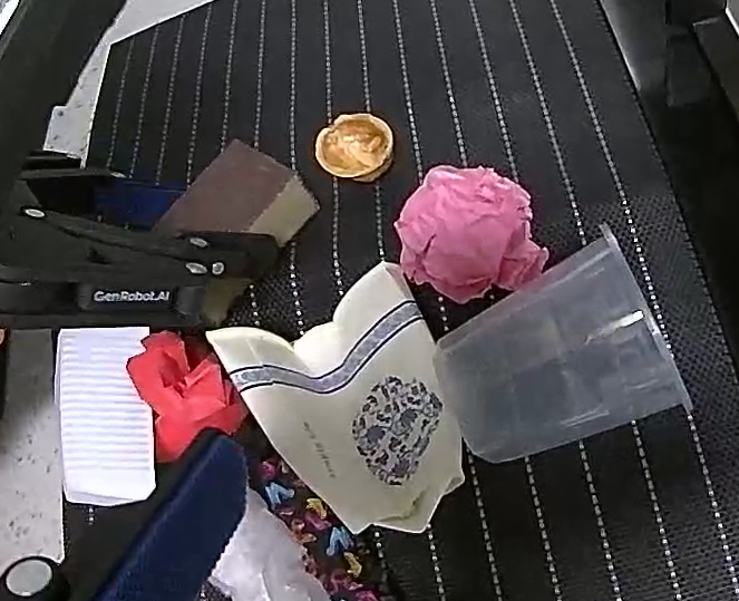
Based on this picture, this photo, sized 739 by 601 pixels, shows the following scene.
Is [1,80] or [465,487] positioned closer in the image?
[1,80]

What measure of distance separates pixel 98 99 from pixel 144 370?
0.757 ft

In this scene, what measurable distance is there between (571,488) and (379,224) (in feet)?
0.439

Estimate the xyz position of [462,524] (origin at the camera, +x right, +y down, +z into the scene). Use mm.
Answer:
(30, 80, 236)

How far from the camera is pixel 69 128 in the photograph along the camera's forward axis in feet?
1.322

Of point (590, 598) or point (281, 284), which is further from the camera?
point (281, 284)

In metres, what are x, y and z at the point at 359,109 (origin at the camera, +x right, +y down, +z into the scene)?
(-0.007, -0.090, 0.322)

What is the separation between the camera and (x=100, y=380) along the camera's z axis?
25.1 cm

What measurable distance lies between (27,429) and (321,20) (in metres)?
0.270

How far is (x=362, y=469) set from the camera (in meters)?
0.237

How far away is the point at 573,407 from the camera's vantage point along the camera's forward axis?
0.642 ft

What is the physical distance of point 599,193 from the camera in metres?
0.263

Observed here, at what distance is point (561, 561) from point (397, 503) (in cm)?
6.0

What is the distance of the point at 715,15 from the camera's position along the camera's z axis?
0.856 feet

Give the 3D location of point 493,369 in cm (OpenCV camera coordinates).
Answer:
(3.7, 2.1, 20.8)

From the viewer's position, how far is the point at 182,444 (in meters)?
0.251

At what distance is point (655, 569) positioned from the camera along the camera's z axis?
20.6cm

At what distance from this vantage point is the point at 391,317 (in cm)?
24.9

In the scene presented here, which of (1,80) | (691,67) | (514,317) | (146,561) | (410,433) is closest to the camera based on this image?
(146,561)

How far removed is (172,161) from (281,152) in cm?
6.8

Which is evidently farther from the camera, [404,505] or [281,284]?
[281,284]

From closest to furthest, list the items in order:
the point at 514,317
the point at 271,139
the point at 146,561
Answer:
the point at 146,561 → the point at 514,317 → the point at 271,139

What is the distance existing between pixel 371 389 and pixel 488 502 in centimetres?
5.9
